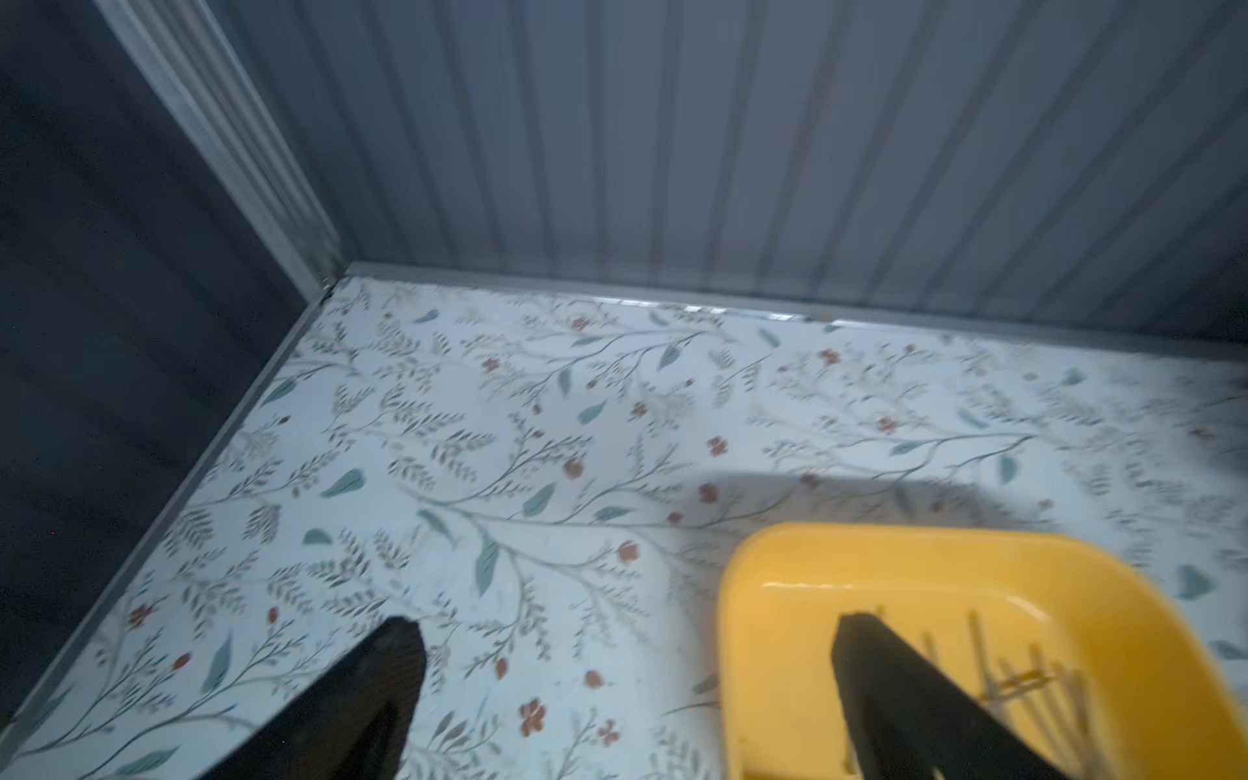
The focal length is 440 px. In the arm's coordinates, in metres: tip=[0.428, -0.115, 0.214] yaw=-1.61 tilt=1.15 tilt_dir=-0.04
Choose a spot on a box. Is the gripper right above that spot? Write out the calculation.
Box: pixel (778, 641)
Where the gripper would land: (627, 718)
Gap right in the picture ≈ 0.094 m
Gap up in the picture ≈ 0.037 m
Picture right, in the arm's axes = (cos(yaw), sin(yaw)) = (cos(-1.61), sin(-1.61)) = (-0.039, -0.999)
Picture up, in the arm's axes = (-sin(yaw), cos(yaw)) = (0.999, -0.039)
Move = gap right · picture right + gap up · picture up = 0.094 · (-0.039, -0.999) + 0.037 · (0.999, -0.039) = (0.033, -0.095) m
Target = tip + move = (0.428, -0.115) + (0.033, -0.095) = (0.461, -0.210) m
Distance to move = √(0.033² + (-0.095)²) = 0.101 m
Lined up (within 0.02 m)? 0.101 ≥ 0.02, so no
